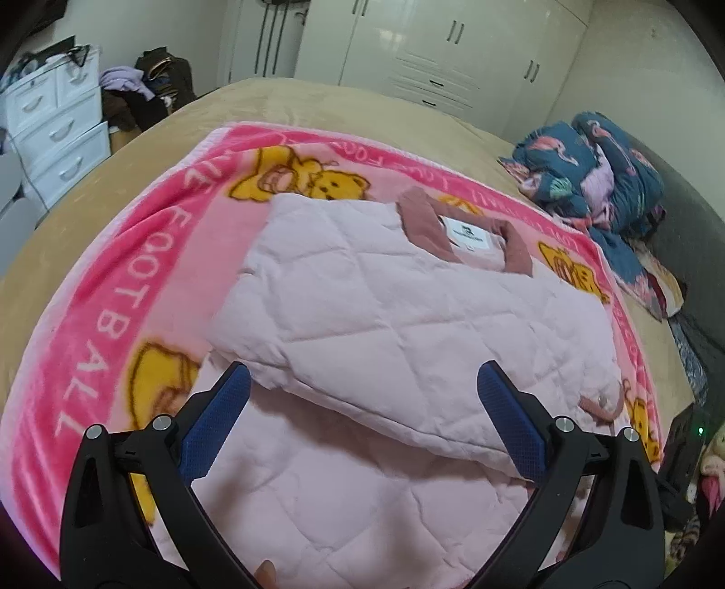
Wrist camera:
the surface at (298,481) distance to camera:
152 mm
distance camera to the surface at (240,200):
354 mm
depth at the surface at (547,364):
213 mm
